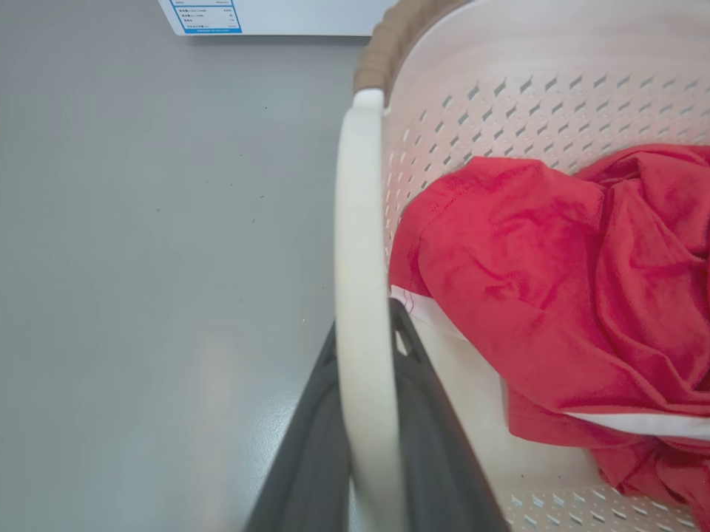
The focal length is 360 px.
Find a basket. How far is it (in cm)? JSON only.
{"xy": [559, 82], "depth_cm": 16.2}
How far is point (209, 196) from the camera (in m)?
0.25
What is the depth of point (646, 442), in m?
0.18
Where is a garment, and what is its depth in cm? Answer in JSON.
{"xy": [637, 279], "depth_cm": 18.4}
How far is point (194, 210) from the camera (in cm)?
24.6
